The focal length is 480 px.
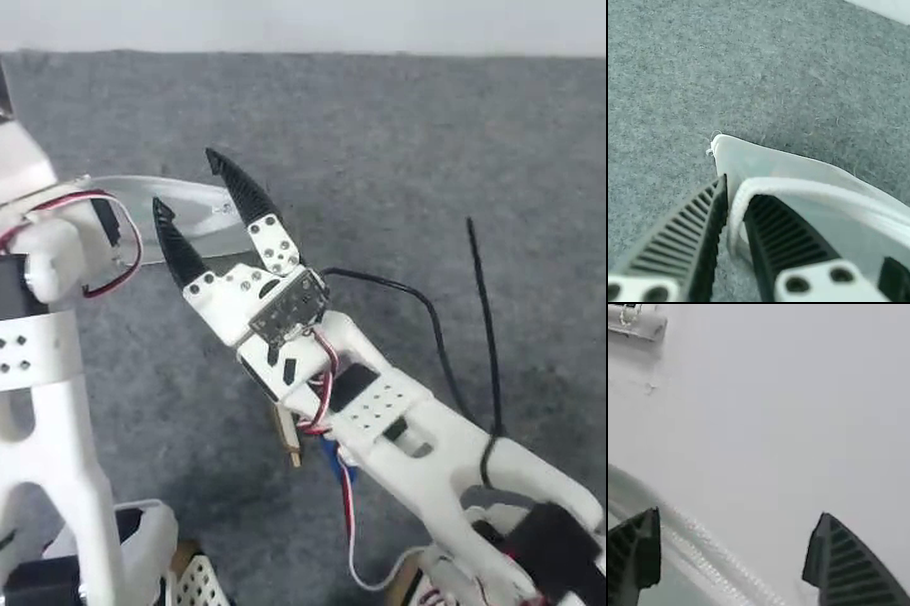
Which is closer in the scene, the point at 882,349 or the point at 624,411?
the point at 882,349

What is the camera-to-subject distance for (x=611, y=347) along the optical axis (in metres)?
0.625

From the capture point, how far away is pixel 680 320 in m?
0.555

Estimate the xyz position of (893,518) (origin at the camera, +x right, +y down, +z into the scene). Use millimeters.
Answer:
(112, 53, 424)

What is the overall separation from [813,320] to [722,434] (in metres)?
0.155

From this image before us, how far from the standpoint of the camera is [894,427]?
42.1cm

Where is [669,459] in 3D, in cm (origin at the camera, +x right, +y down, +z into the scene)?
(-10.9, 0.6, 57.4)

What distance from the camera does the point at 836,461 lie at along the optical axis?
453 mm

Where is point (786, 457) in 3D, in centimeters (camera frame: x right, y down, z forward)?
(2.7, 0.2, 48.2)

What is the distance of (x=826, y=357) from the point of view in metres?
0.455

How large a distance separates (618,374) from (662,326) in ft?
0.321

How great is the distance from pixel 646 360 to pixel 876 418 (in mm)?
302

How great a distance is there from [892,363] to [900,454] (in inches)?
3.07

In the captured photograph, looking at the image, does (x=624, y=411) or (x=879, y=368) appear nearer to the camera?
(x=879, y=368)

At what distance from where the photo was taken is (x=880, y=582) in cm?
10.0

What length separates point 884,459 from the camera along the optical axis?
1.403ft

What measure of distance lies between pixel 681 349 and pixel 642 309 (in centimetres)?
8.2

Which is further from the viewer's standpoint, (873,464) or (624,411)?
(624,411)

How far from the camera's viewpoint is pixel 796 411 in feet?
1.555

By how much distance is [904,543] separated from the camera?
420mm
